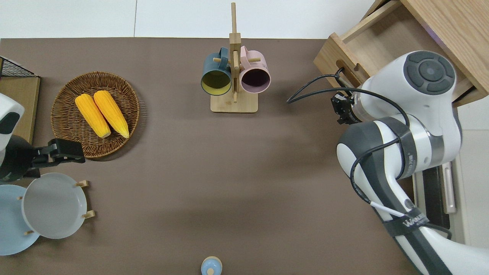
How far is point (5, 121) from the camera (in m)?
0.341
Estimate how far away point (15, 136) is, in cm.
39.5
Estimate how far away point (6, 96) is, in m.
0.352
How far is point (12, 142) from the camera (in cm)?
37.9
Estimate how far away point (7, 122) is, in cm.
34.5
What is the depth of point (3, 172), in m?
0.366
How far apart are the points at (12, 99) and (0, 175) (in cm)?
10.8
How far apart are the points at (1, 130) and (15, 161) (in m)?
0.058
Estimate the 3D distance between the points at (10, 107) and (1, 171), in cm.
9.2
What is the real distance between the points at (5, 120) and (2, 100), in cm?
2.8
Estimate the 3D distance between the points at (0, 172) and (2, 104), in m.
0.096
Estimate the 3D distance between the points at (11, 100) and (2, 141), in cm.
5.4
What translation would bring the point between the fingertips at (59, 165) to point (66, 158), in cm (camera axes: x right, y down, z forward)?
4.9, -1.7, -5.2
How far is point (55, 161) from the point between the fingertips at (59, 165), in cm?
7.9
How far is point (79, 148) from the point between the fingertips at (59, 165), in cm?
8.8
